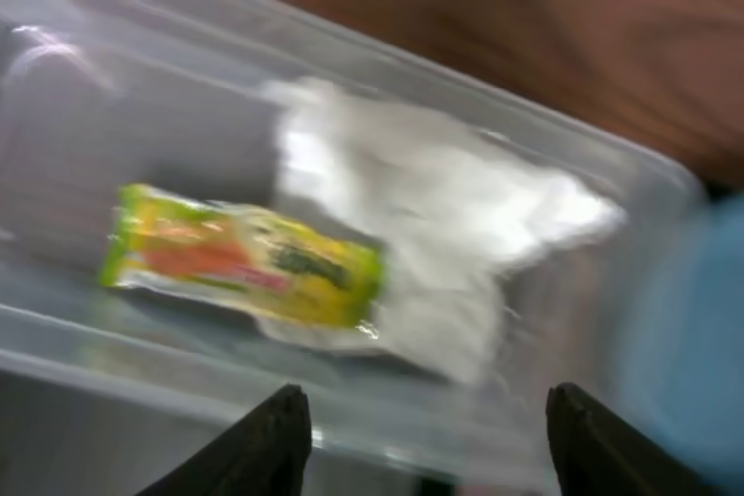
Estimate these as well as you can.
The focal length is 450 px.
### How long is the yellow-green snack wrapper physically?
roughly 5.0 inches

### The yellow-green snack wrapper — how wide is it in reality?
roughly 1.9 inches

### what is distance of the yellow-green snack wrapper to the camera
roughly 8.5 inches

